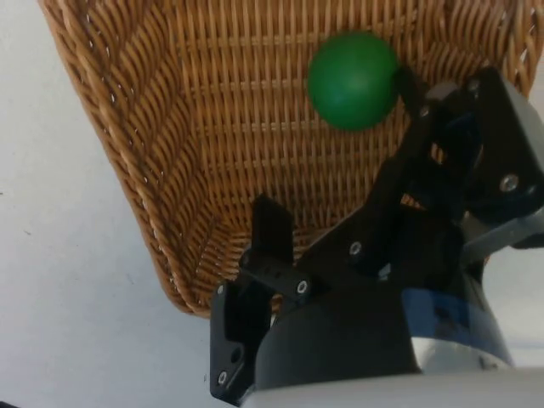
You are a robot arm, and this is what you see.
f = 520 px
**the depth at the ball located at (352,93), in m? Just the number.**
0.246

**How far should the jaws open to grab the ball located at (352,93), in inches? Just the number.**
1.6

